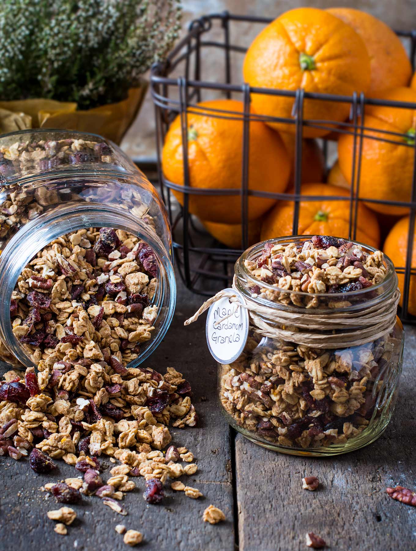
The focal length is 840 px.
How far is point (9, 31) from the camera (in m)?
0.65
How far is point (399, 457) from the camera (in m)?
0.44
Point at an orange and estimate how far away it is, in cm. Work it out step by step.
Position in the image: (307, 66)
Opposite edges: (251, 85), (365, 47)
Span in pixels = √((365 - 251)² + (85 - 47)²) = 120 px
Real span ≈ 7.8 cm
Distance = focal length × real span / span in pixels = 840 × 7.8 / 120 = 54.6 cm
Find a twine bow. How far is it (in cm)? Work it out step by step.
Position in the image: (314, 323)
Opposite edges: (188, 318), (393, 327)
Span in pixels = √((393 - 188)² + (327 - 318)²) = 205 px
Real span ≈ 10.1 cm
Distance = focal length × real span / span in pixels = 840 × 10.1 / 205 = 41.4 cm
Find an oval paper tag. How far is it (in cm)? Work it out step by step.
Position in the image: (227, 329)
Opposite edges: (224, 363), (230, 288)
Span in pixels = √((230 - 224)² + (363 - 288)²) = 75 px
Real span ≈ 3.9 cm
Distance = focal length × real span / span in pixels = 840 × 3.9 / 75 = 43.7 cm
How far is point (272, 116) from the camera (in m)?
0.55
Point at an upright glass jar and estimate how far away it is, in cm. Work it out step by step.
Position in the image: (313, 370)
Opposite edges: (299, 236), (318, 454)
Span in pixels = √((318 - 299)² + (454 - 236)²) = 219 px
Real span ≈ 11.0 cm
Distance = focal length × real span / span in pixels = 840 × 11.0 / 219 = 42.2 cm
